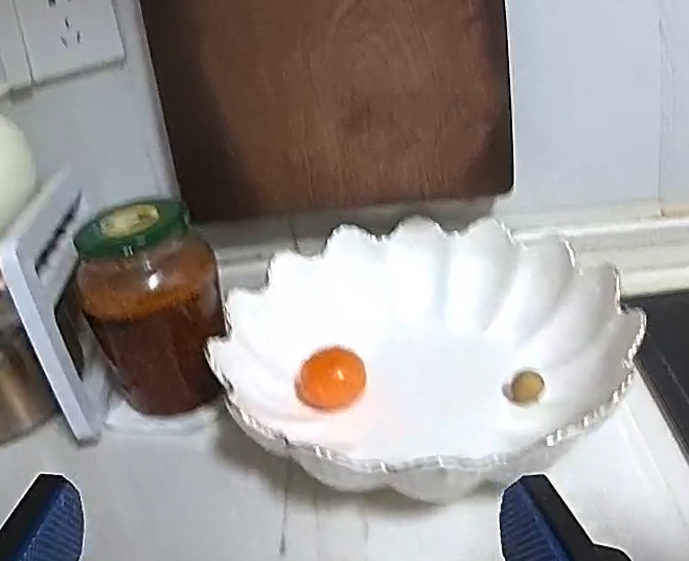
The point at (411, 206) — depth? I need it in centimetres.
The distance from the camera to the point at (411, 206) is 54.6 cm.
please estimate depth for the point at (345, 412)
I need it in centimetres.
The point at (345, 412) lies at roughly 43.2 cm from the camera.
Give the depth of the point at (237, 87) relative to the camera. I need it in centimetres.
The point at (237, 87) appears at a camera distance of 46.8 cm.
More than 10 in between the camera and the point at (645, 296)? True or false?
True
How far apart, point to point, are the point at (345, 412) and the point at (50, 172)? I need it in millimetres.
The Euclidean distance from the point at (345, 412) to the point at (50, 172) measures 337 mm.
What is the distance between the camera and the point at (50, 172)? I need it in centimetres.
In this image, the depth of the point at (50, 172) is roughly 52.7 cm.
